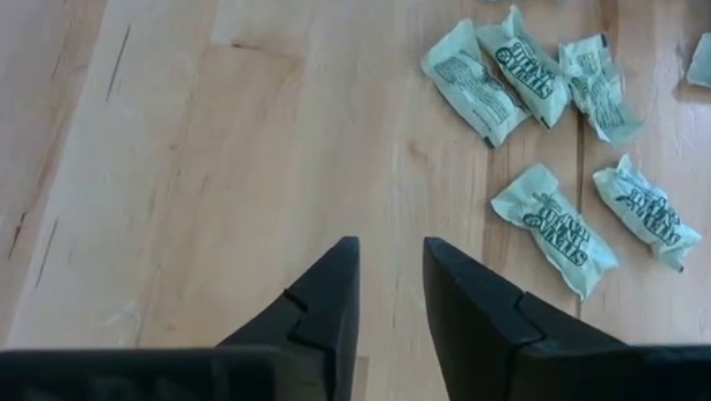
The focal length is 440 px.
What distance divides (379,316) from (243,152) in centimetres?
8.8

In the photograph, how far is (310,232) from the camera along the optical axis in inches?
7.18

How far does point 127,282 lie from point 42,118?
0.076m

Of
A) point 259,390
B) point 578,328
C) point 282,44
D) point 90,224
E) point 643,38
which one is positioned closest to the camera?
point 259,390

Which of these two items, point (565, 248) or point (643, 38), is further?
point (643, 38)

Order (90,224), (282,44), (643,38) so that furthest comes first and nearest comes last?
(643,38)
(282,44)
(90,224)

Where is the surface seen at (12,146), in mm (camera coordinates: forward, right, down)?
(174, -137, -21)

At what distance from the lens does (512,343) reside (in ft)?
0.212

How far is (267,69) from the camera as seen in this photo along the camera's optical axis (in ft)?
0.635

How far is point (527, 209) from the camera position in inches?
7.55

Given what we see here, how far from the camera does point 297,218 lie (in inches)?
7.19

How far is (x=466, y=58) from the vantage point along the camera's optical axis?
20.1cm

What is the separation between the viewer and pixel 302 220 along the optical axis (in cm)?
18.3

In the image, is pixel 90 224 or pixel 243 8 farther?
pixel 243 8

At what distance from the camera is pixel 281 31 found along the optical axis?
19.8 cm

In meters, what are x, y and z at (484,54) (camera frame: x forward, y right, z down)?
(0.206, 0.061, -0.069)

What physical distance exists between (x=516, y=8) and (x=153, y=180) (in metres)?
0.182

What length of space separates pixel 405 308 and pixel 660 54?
184 mm

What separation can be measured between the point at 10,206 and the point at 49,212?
0.048 feet

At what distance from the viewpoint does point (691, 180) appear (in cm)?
20.8

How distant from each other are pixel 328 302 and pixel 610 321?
167 mm

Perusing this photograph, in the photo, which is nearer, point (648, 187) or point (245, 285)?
point (245, 285)

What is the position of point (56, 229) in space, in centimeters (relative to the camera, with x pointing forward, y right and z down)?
(17.0, -11.6, 1.1)
